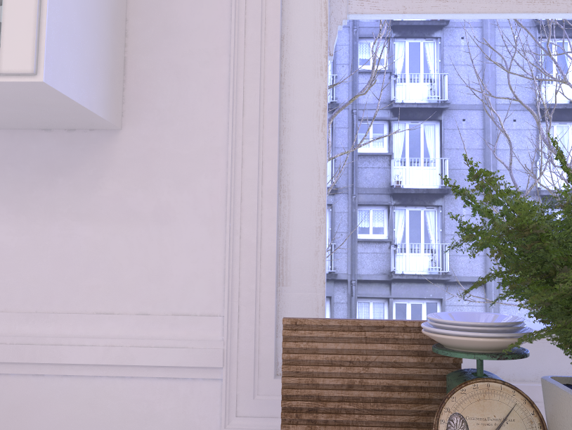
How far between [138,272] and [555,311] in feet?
2.94

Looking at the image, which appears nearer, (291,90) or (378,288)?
(291,90)

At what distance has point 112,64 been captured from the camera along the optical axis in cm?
134

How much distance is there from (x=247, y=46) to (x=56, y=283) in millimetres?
674

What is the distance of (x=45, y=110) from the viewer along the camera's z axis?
48.2 inches

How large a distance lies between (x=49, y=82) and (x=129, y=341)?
583mm

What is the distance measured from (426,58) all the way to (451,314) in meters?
4.05

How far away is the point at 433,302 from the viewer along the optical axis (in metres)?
4.60

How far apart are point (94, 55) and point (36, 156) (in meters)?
0.31

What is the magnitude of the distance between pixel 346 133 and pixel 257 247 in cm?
348

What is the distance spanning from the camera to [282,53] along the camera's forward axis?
4.68ft

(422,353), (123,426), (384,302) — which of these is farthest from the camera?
(384,302)

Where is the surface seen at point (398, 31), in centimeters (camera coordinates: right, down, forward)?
(87, -142, 476)

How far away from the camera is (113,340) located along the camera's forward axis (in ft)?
4.44

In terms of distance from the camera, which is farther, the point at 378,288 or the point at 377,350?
the point at 378,288

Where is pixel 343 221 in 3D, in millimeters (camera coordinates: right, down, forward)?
(437, 47, 4690)

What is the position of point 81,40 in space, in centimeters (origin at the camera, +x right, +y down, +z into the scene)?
(-38, -33, 117)

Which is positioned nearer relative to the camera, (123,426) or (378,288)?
(123,426)

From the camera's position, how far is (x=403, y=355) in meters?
1.03

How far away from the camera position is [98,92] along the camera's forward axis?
1.26m

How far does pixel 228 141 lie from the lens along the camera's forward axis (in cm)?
139

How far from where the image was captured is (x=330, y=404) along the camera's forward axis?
1.02 metres

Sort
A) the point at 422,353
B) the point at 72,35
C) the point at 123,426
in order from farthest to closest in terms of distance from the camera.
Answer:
the point at 123,426
the point at 72,35
the point at 422,353
